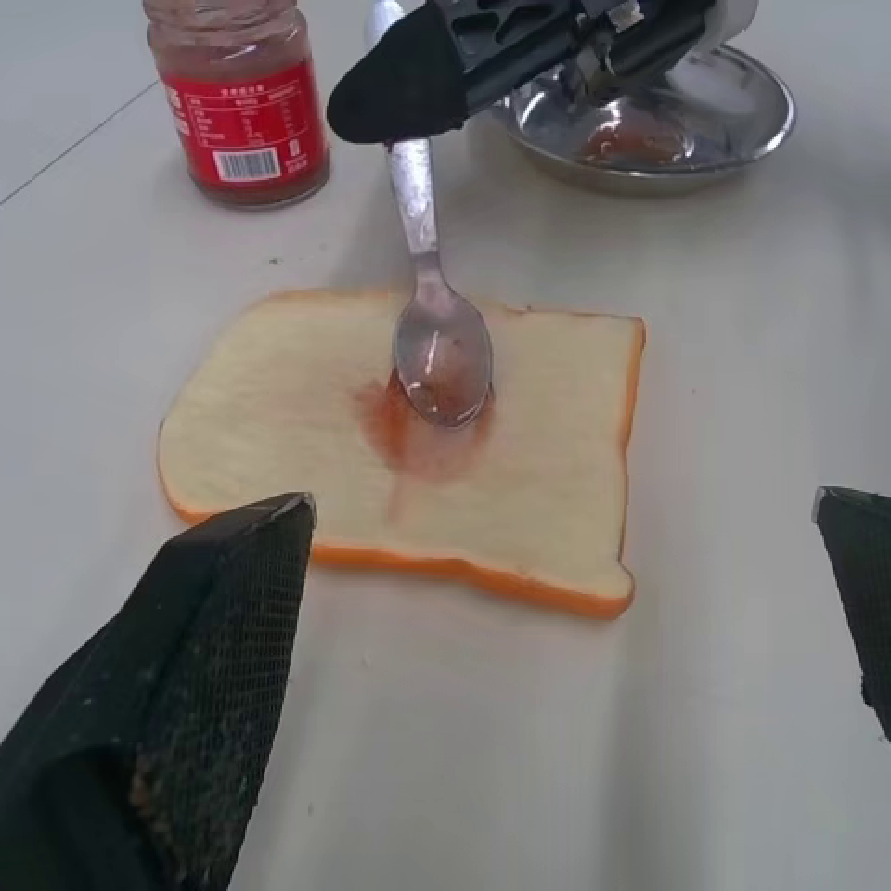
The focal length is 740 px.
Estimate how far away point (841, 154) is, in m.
0.353
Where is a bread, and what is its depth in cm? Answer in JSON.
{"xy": [509, 505], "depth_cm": 20.7}
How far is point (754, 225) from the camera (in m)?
0.313
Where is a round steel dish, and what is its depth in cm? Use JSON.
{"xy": [719, 112], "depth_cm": 35.9}
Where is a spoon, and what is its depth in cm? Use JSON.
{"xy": [442, 351], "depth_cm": 22.0}
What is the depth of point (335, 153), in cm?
34.0
